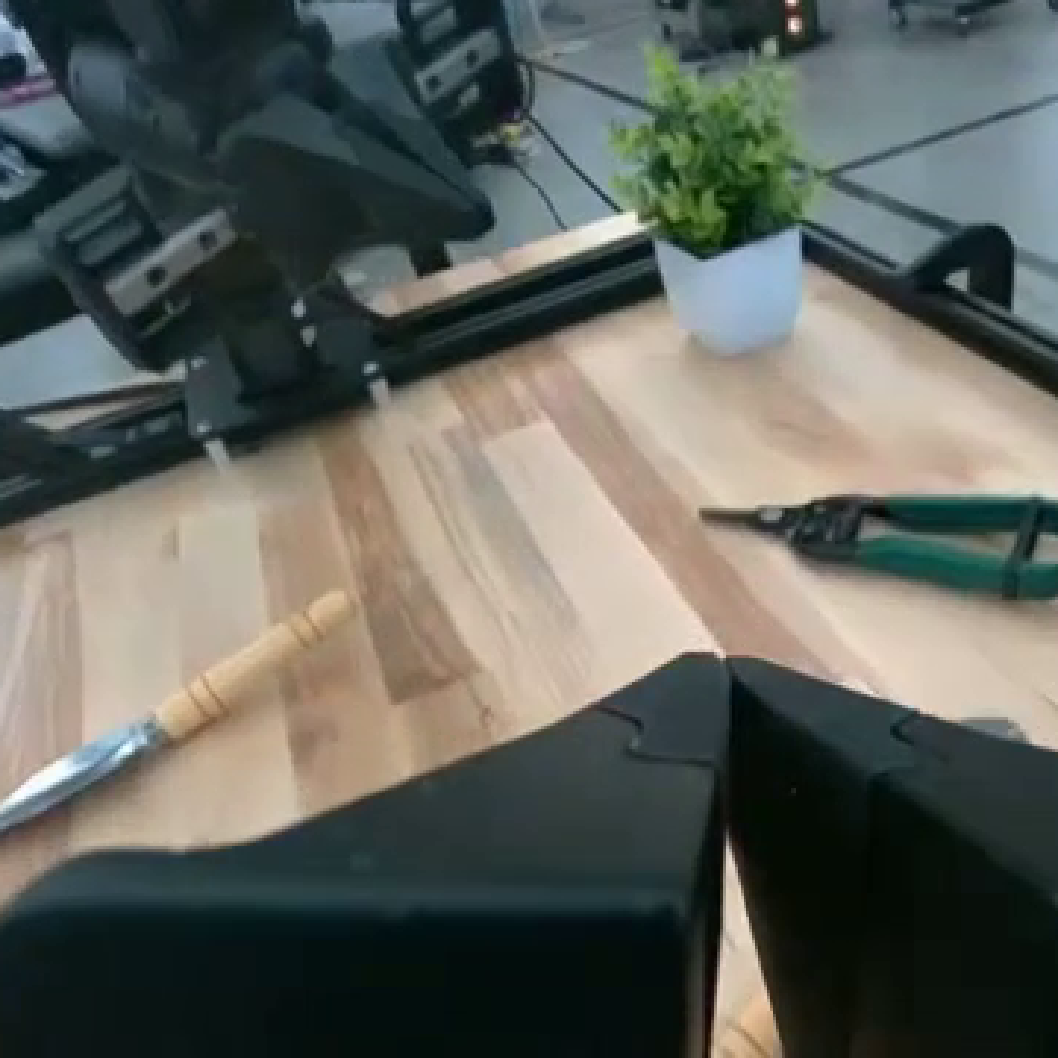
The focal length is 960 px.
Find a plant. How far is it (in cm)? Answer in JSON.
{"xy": [721, 186], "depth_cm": 51.4}
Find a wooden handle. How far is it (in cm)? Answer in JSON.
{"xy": [204, 700], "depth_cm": 40.1}
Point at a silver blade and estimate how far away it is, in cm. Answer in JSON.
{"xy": [113, 750], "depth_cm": 38.9}
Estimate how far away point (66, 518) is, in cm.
57.1
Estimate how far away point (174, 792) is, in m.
0.379
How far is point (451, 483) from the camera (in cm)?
52.4
